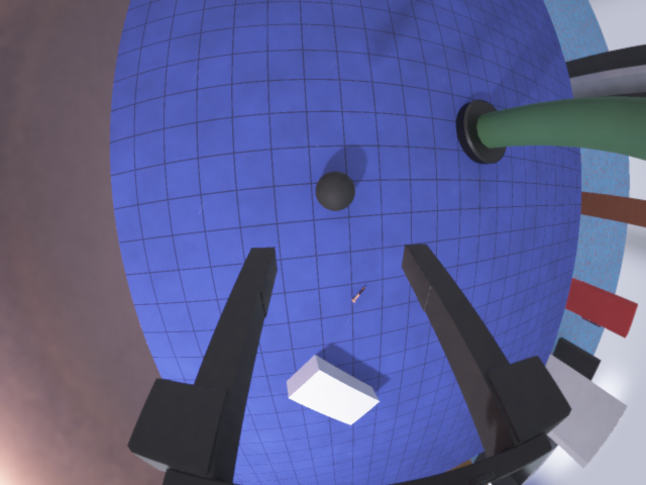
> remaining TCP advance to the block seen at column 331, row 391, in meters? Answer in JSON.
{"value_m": 0.066}
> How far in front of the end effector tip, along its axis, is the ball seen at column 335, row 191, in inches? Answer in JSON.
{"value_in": 4.8}
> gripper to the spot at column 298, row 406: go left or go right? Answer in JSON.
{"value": "left"}
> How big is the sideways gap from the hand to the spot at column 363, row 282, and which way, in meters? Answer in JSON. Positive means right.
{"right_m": 0.042}
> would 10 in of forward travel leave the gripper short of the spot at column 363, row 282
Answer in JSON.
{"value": false}
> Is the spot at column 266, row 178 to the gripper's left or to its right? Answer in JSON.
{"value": "left"}
